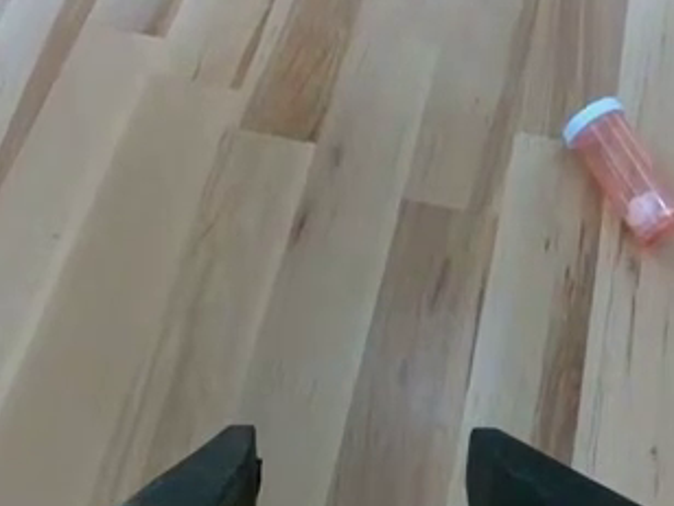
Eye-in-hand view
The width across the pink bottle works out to 2.4 cm.
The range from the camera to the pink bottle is 29.7 cm.
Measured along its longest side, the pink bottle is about 6.4 cm.
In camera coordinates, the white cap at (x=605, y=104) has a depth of 30.1 cm.
